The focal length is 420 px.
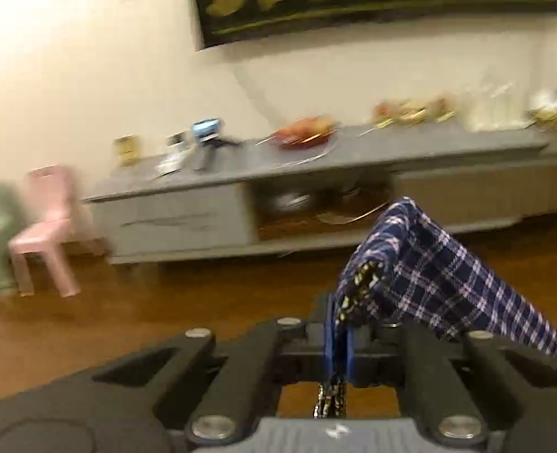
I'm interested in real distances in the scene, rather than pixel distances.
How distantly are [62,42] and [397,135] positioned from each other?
1.527 meters

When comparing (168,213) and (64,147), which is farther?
(64,147)

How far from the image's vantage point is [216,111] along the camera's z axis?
165.2 cm

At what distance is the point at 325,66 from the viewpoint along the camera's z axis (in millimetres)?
1499

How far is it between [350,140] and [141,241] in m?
0.880

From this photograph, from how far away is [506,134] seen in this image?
4.069 ft

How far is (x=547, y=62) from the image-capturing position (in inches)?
51.78

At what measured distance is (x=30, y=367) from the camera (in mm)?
1404

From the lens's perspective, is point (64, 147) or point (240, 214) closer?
point (240, 214)

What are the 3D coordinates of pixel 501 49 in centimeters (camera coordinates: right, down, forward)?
(84.3, -69.0, 133.6)

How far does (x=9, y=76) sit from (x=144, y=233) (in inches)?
45.61

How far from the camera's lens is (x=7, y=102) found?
1748mm

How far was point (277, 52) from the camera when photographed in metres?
1.499

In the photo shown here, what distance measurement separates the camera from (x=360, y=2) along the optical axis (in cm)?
127.6

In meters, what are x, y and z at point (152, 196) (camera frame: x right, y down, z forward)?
(-0.462, -0.105, 1.468)

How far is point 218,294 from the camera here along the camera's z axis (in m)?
1.575

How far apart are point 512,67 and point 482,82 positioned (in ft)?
0.615

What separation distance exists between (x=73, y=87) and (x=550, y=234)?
2.149 m

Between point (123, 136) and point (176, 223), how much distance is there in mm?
569

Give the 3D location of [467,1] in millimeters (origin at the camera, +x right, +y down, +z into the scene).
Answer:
(644, -798, 1205)
